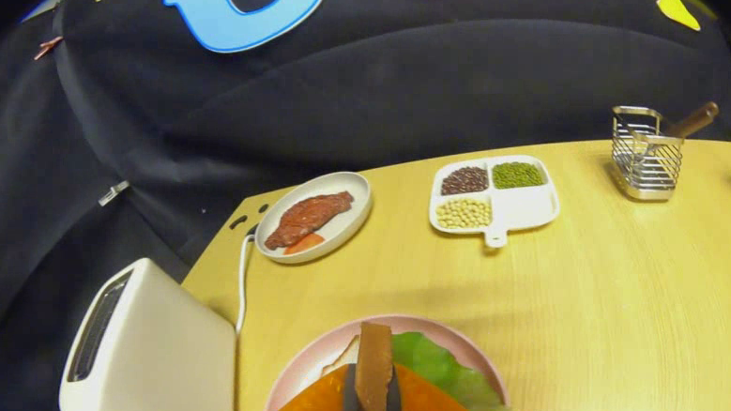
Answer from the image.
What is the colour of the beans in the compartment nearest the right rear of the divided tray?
Green
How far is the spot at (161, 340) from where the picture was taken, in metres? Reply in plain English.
Roughly 0.193 m.
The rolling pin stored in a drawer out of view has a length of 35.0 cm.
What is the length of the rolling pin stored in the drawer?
35.0 cm
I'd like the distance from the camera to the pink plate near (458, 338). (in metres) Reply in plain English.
I'd estimate 0.192 m.
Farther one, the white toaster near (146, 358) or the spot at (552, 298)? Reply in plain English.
It's the spot at (552, 298).
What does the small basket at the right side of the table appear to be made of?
Metal wire
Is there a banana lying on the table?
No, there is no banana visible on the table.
